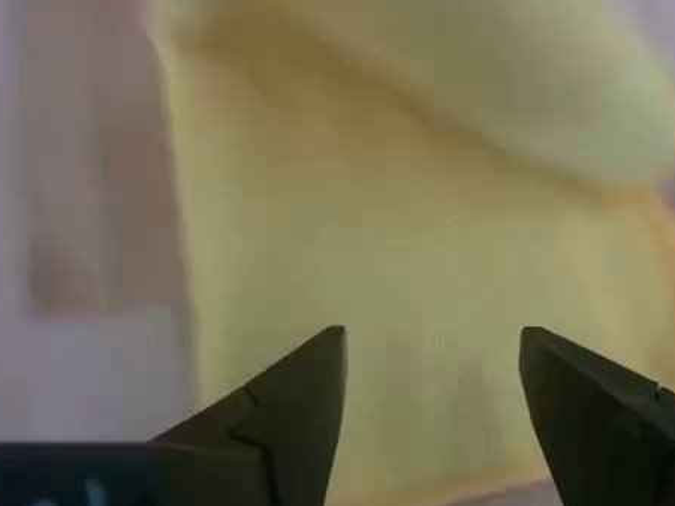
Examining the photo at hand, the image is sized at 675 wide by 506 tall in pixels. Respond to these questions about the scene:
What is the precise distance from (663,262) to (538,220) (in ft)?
0.143

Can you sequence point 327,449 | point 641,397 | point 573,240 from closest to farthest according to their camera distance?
point 641,397
point 327,449
point 573,240

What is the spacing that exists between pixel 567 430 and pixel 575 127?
102 millimetres

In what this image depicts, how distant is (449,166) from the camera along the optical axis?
0.146m

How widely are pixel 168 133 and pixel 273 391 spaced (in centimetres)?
9.9

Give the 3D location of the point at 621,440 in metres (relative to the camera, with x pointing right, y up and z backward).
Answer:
(0.040, -0.026, -0.063)

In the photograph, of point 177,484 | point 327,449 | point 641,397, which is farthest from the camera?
point 327,449

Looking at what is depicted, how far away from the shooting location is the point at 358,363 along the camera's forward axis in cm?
12.6

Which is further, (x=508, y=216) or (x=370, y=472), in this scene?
(x=508, y=216)

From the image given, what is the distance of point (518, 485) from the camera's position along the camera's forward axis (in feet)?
0.395

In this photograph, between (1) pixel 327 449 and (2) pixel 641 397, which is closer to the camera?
(2) pixel 641 397

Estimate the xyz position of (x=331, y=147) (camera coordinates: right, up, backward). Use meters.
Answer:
(-0.001, 0.031, -0.146)

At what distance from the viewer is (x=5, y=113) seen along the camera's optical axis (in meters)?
0.142

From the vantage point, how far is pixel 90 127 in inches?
5.66

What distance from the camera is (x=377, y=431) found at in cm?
12.1

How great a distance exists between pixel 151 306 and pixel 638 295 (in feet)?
0.453

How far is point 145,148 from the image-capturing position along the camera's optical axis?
14.3cm

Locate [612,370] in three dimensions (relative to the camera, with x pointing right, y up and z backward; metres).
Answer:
(0.046, -0.020, -0.076)

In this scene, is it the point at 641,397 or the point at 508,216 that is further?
the point at 508,216

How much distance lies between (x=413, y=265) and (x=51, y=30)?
12.8 centimetres

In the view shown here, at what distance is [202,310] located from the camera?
0.129m

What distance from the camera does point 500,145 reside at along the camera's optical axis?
0.148 meters
